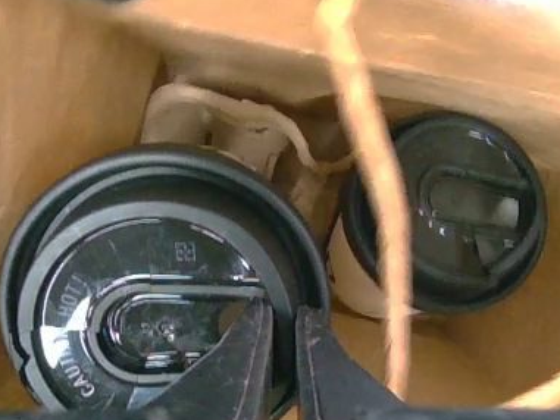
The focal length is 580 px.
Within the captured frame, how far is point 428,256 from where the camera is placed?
202 mm

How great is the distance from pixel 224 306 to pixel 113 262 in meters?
0.028

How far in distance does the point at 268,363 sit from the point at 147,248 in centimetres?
4.4

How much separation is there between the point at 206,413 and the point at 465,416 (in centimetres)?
5.0

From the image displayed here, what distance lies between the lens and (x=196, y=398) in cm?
8.2

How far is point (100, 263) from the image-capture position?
0.138 metres

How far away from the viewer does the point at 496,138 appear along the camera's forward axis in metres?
0.195

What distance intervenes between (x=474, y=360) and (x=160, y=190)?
0.667ft

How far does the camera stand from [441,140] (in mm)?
196

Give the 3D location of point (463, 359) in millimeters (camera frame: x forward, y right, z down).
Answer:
(281, 92, 75)

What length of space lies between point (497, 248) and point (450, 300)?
0.081 feet

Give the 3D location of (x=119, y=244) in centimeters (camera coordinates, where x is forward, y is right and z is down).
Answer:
(13.7, -3.8, 0.8)

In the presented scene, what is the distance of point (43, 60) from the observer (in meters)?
0.142

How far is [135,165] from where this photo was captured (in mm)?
141

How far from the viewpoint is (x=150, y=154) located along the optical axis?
14.1 cm

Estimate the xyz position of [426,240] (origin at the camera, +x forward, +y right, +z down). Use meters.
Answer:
(0.202, 0.052, 0.011)

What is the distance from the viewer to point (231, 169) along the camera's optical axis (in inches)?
5.57
